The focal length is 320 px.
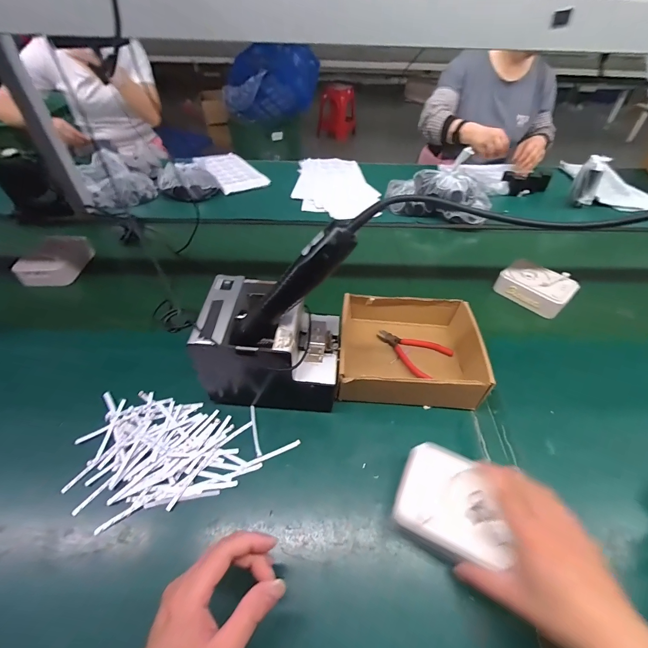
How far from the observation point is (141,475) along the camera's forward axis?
0.416m

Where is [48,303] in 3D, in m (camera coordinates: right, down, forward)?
(-0.590, -0.043, 0.693)

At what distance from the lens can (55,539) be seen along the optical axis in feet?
1.216

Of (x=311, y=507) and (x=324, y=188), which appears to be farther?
(x=324, y=188)

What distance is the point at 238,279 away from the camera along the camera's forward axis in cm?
44.6

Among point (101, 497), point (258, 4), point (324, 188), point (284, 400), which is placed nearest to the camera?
point (258, 4)

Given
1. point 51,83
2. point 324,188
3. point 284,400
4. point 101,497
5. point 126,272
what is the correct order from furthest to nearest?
point 51,83 → point 324,188 → point 126,272 → point 284,400 → point 101,497

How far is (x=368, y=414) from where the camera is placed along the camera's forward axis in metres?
0.483

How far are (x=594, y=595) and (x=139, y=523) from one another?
460 mm

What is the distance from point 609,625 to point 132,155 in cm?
136.3

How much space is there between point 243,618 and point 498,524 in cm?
25.2

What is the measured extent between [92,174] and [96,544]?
94.5 cm

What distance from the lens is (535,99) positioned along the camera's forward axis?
1.126m

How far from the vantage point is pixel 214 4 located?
29.4cm

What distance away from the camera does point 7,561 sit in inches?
14.24

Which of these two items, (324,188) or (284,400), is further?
(324,188)

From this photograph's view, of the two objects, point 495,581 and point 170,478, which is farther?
point 170,478

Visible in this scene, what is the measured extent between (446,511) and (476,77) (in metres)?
1.307

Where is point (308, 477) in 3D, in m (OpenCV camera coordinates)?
(-0.020, 0.203, 0.424)

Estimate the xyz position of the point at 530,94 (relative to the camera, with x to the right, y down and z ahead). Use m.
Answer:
(0.715, -0.791, 1.115)

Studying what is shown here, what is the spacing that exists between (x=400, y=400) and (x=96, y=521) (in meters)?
0.418

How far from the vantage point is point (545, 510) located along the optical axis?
12.39 inches

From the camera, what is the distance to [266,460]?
434 mm
